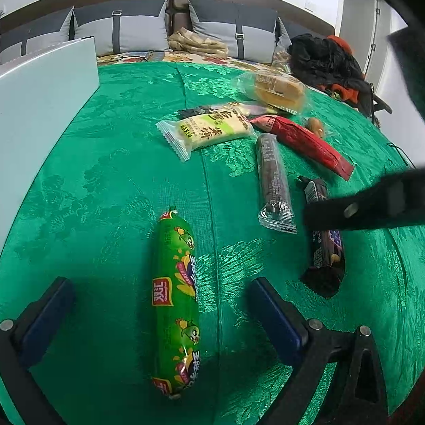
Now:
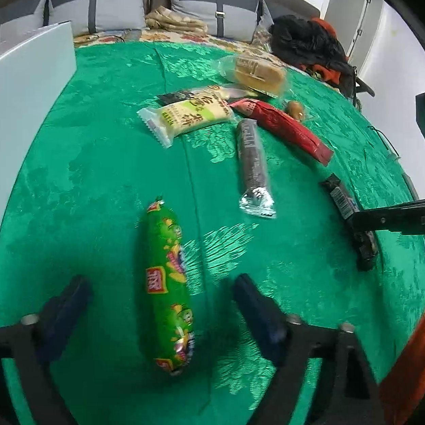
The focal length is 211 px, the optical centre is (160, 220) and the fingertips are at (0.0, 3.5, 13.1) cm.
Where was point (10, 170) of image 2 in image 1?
[26, 174]
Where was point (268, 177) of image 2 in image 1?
[288, 191]
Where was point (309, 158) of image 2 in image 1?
[330, 173]
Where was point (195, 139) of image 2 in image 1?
[214, 153]
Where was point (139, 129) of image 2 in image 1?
[158, 142]
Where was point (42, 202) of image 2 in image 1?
[54, 208]
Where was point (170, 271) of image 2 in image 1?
[178, 282]
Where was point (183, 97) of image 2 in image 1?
[203, 112]
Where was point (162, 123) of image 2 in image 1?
[181, 135]
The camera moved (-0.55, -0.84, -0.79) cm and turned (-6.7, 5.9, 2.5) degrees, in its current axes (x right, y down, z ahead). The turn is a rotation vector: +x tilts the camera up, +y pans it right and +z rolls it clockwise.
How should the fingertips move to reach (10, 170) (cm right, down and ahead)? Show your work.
Same point in image 1: (26, 174)
Lens distortion: too large to triangulate
Depth by eye ≈ 14.4 cm
Right of the camera ≈ -13.0 cm
Down from the camera ≈ -4.3 cm
Offset = (right, down, depth) - fingertips = (-13.0, -4.3, 14.4) - (0.0, 3.5, 13.1) = (-13.0, -7.8, 1.3) cm
Between the fingers? no
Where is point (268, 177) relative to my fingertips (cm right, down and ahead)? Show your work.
Same point in image 1: (288, 191)
Lens distortion: large, but it mostly cancels out here
With the camera's turn undone = (288, 191) rotated by (6.7, -5.9, -2.5) degrees = (261, 163)
Disparity in y = 163 - 177 = -14 px
Pixels from centre = 163 - 220 = -57 px
Depth = (focal length * move down - pixels from centre * move ahead) / disparity = (211 * (-0.84) - (-57) * (-0.79)) / (-14) = (-177.24 - 45.03) / (-14) = -222.27 / (-14) = 15.9 cm
Right of the camera ≈ 9.2 cm
Down from the camera ≈ -3.7 cm
Offset = (right, down, depth) - fingertips = (9.2, -3.7, 15.9) - (0.0, 3.5, 13.1) = (9.2, -7.2, 2.8) cm
Between the fingers? no
